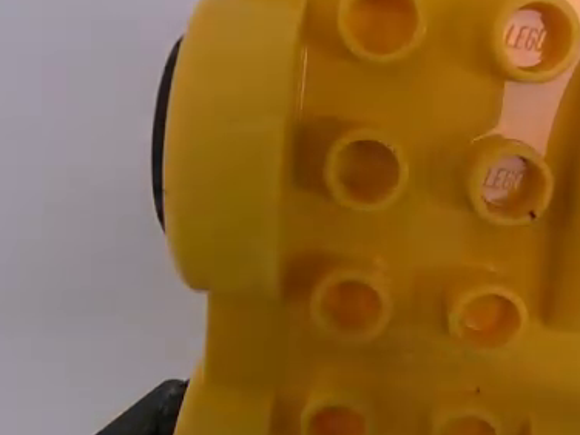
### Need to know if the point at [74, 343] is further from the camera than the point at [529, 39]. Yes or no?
yes

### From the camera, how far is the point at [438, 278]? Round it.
It's about 7 centimetres away.

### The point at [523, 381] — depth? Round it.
Looks like 7 centimetres.

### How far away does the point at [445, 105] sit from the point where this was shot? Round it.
Close to 7 centimetres.

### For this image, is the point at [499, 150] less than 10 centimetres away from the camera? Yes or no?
yes

